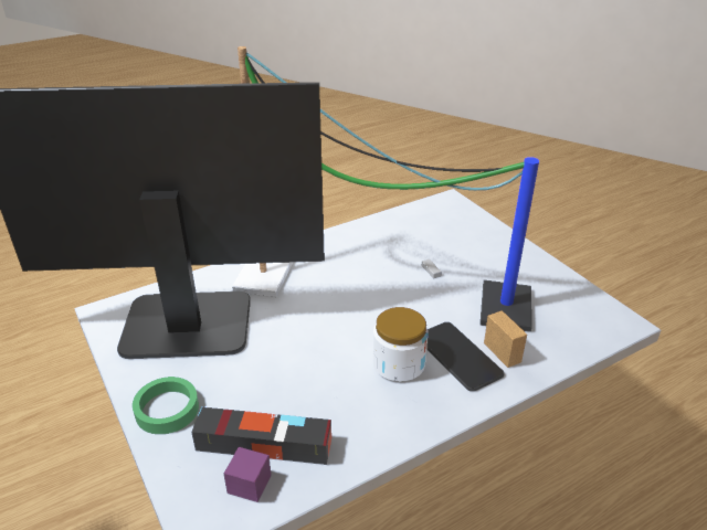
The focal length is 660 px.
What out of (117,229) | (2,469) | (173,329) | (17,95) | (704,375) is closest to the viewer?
(17,95)

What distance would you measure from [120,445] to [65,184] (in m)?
1.007

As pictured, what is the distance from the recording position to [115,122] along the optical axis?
0.955 m

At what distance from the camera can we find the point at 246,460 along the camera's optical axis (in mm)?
894

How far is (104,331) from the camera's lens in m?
1.176

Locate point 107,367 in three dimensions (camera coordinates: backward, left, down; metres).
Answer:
(-1.104, 0.413, 0.172)

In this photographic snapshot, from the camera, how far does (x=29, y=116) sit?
3.090ft

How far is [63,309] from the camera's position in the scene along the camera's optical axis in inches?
88.64

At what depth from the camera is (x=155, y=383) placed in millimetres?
1040

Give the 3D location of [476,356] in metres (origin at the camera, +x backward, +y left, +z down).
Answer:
(-1.115, -0.209, 0.155)

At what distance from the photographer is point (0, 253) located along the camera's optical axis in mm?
2525

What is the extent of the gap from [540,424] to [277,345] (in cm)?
100.8

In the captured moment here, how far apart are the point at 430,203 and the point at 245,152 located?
0.648m

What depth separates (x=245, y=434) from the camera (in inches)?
36.77

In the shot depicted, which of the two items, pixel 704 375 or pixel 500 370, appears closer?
pixel 500 370

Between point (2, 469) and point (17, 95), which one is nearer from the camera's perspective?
point (17, 95)

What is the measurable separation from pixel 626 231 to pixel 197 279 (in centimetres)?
197.0

